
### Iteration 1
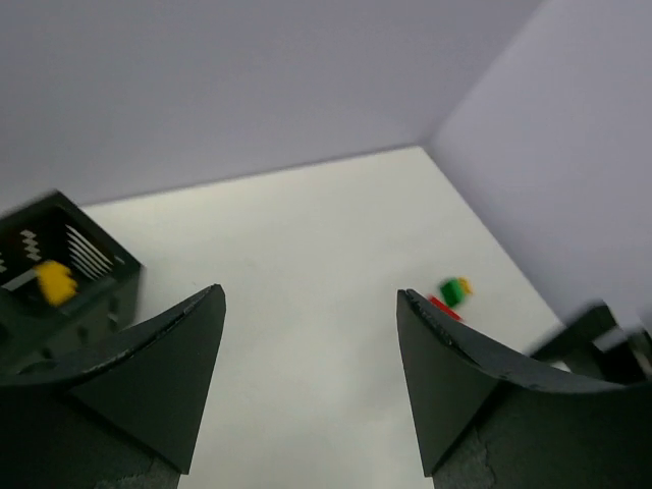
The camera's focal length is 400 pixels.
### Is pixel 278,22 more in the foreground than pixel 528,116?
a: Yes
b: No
a

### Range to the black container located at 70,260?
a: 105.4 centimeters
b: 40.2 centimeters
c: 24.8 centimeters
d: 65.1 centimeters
b

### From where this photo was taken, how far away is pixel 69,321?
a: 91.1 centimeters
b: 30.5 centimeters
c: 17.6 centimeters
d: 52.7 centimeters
b


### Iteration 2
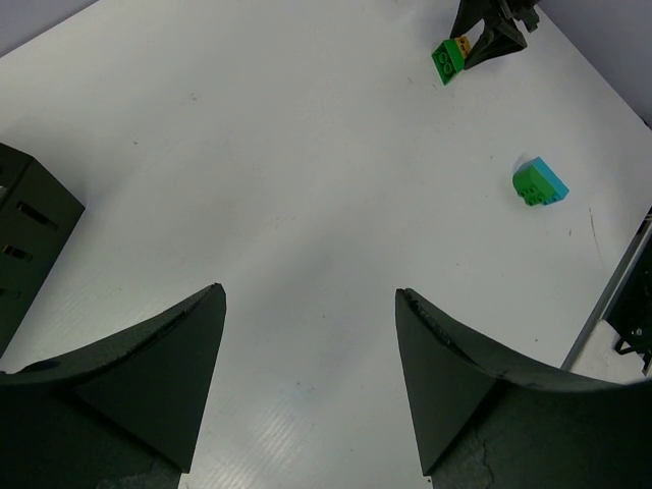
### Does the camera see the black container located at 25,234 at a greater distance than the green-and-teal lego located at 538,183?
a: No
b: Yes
a

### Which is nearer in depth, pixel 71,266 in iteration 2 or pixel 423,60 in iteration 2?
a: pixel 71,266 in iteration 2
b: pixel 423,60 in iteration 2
a

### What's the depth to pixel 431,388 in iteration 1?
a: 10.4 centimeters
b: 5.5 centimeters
a

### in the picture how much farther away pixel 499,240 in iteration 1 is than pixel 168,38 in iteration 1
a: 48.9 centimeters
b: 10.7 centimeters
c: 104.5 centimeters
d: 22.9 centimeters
a

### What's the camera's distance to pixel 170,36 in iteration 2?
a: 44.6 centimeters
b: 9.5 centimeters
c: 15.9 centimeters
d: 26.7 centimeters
a

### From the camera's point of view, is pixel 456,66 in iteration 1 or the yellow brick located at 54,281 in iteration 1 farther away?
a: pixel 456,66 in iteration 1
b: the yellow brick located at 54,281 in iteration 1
a

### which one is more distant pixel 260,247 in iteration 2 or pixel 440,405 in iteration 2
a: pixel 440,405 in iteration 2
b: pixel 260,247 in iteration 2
b

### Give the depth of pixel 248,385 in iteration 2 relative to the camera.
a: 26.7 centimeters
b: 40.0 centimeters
b

